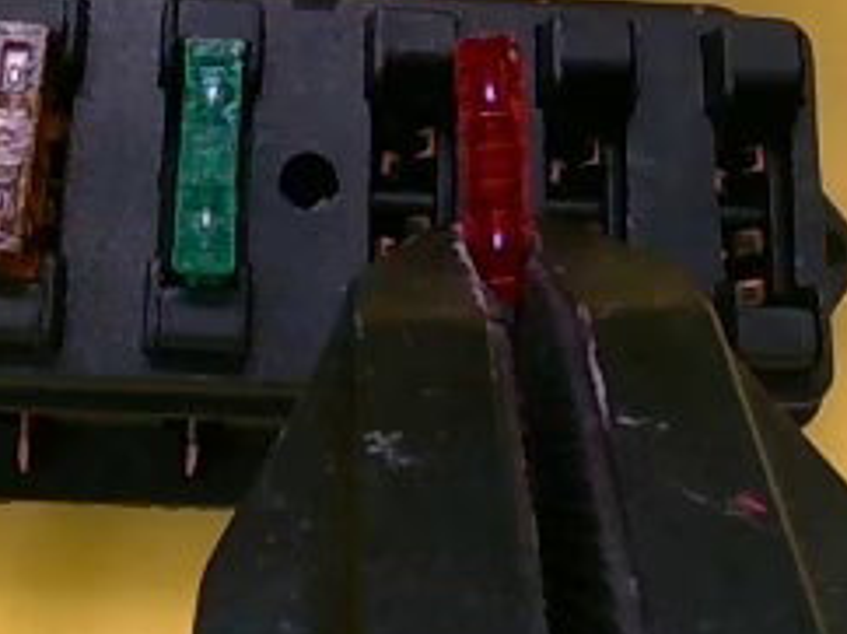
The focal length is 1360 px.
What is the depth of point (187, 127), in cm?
11.0
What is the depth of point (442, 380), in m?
0.071
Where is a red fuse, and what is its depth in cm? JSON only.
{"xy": [488, 61], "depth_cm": 10.8}
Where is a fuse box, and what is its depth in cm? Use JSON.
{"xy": [36, 229], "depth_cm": 10.8}
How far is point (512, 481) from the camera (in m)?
0.065
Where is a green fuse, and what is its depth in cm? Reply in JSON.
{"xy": [208, 176], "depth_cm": 10.9}
